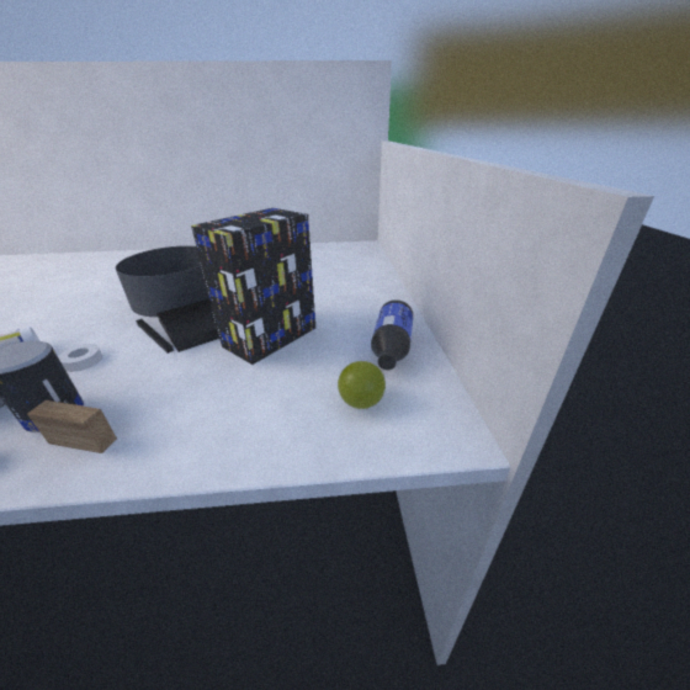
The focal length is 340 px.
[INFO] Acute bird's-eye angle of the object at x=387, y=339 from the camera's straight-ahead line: 13 deg
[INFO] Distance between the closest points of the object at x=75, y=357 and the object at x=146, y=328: 8.5 cm
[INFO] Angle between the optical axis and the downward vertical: 57 deg
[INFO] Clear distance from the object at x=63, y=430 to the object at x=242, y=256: 22.0 cm
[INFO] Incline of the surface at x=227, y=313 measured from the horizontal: 90 deg
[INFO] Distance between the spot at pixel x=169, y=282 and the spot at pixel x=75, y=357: 22.3 cm
